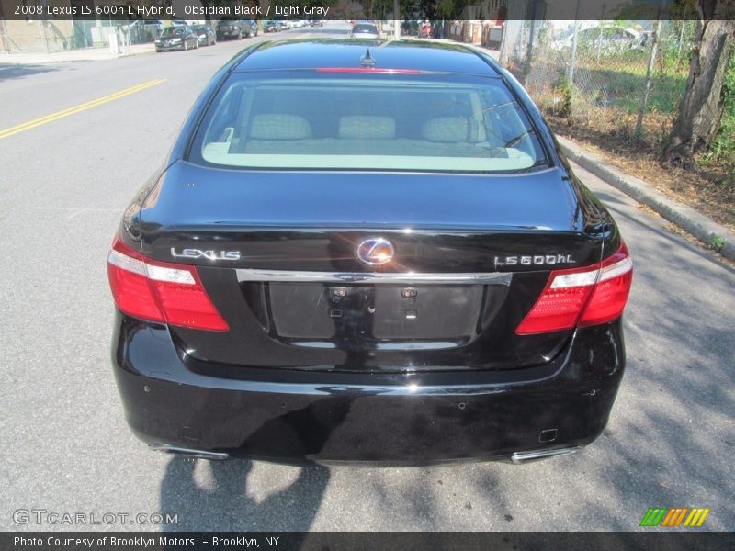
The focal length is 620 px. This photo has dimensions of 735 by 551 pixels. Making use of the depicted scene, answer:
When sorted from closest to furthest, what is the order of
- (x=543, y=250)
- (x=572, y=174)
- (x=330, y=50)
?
(x=543, y=250)
(x=572, y=174)
(x=330, y=50)

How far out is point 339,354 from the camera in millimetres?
2115

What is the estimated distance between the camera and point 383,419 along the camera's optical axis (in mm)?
2100

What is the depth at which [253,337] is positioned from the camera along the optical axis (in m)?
2.10

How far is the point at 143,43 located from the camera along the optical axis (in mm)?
44406

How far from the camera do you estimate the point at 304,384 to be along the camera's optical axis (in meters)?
2.08

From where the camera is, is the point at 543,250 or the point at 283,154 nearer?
the point at 543,250

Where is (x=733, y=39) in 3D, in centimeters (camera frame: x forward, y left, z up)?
(734, -433, 279)

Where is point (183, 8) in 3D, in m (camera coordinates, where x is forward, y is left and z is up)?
(56.72, 16.82, 24.36)

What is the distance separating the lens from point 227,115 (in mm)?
2898

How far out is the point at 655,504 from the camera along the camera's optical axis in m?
2.55

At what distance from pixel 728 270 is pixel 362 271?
420 centimetres

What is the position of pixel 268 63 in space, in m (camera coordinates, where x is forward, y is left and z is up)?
(3.09, 0.49, 1.05)

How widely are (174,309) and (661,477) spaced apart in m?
2.16

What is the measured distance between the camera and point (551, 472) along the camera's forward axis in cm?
273

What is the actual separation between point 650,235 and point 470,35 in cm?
3860

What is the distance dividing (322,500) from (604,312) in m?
1.33

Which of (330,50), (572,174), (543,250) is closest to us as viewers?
(543,250)

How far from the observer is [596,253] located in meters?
2.10

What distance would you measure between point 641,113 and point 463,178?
809 centimetres

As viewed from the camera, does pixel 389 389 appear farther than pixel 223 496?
No

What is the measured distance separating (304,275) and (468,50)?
2225mm

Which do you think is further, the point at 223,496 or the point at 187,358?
the point at 223,496
